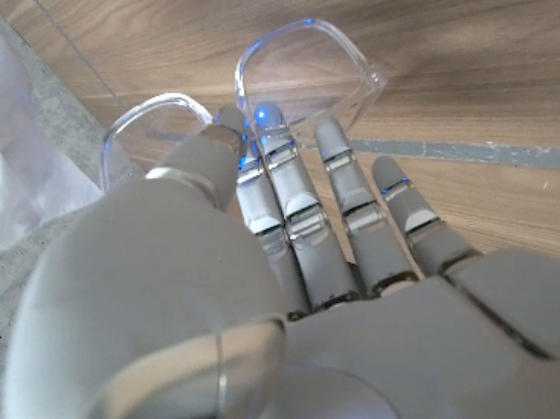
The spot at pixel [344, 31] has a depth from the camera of 0.285 m.
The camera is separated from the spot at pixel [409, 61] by 0.270 m.
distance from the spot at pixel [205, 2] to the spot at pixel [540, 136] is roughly 0.323 m
